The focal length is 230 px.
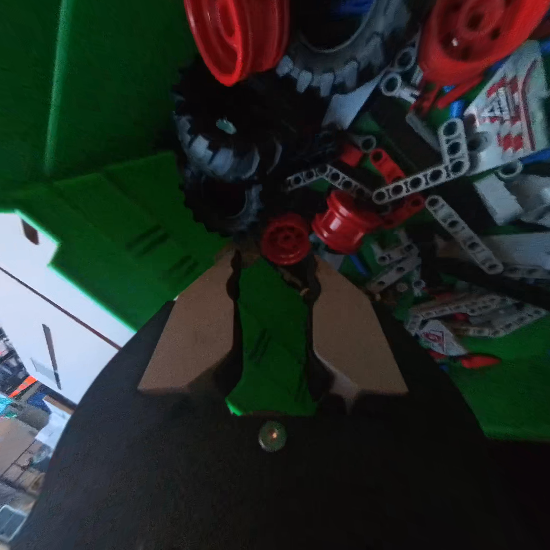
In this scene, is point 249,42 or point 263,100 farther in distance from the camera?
point 263,100

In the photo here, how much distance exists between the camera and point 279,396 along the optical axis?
0.150 m

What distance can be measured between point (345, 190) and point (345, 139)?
2.5 centimetres

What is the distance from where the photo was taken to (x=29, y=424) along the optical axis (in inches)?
167.88

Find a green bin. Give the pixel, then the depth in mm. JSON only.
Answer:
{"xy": [113, 208], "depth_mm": 120}

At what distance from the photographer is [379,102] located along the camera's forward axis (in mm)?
104

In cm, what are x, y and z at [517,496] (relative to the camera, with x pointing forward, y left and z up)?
(17.2, -18.0, -16.5)

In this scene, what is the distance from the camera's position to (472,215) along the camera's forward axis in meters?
0.121

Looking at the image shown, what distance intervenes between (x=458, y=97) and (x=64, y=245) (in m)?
0.180

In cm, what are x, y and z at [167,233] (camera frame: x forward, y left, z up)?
(13.6, 6.3, 2.5)

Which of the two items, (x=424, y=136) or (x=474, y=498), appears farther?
(x=424, y=136)

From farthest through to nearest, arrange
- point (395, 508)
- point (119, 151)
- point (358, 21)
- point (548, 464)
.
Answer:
point (548, 464) > point (119, 151) > point (358, 21) > point (395, 508)

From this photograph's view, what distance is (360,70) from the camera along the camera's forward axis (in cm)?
7.9

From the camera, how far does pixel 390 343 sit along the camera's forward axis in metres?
0.075

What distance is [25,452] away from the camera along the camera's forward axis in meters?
4.378

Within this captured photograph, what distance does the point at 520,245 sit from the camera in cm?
11.8

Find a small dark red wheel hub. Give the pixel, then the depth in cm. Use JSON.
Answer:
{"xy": [285, 242], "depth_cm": 14.4}

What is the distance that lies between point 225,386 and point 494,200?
0.451 ft
